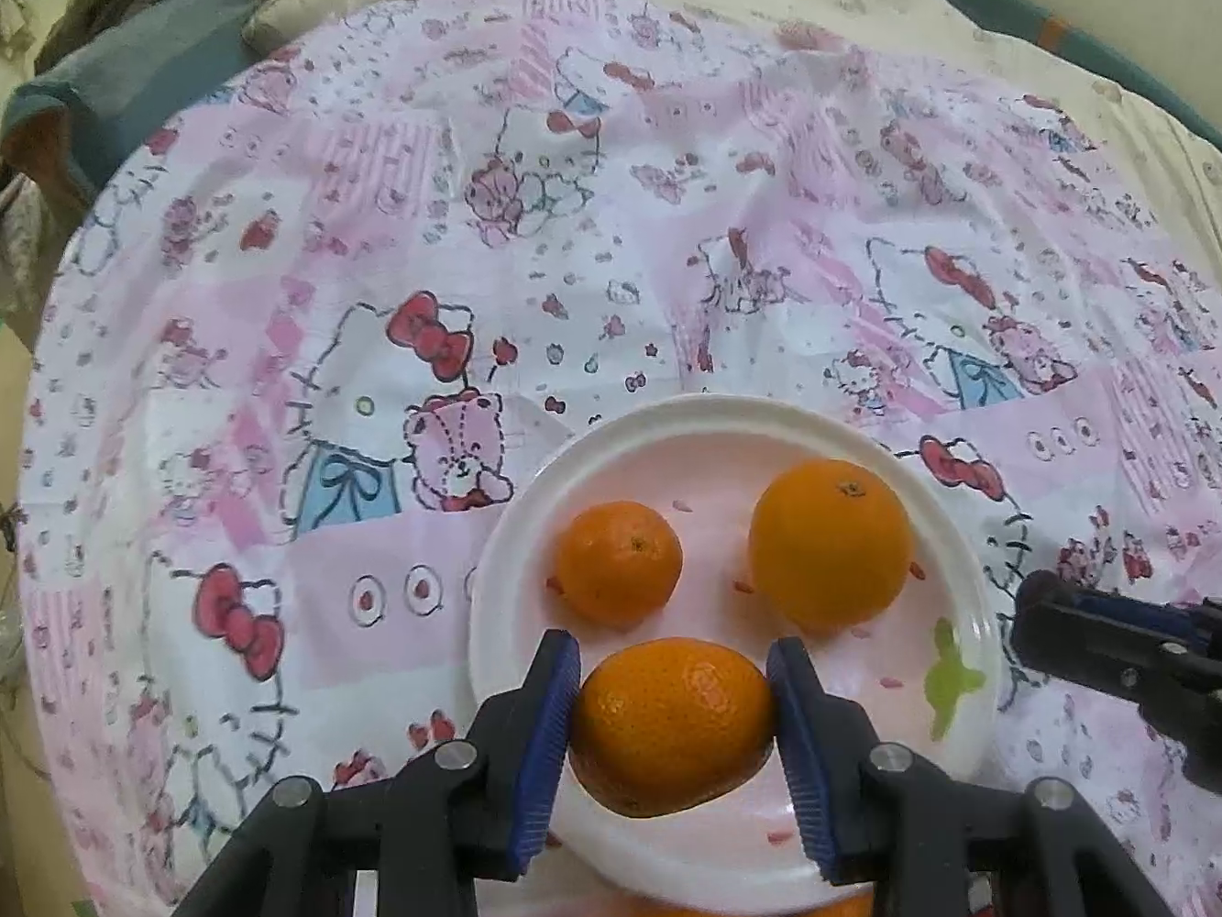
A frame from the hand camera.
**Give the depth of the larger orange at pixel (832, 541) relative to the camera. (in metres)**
It's roughly 0.185 metres from the lens.

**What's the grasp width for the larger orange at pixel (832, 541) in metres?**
About 0.062 metres.

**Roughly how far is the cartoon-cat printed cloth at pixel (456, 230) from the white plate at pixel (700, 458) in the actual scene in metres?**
0.210 metres or so.

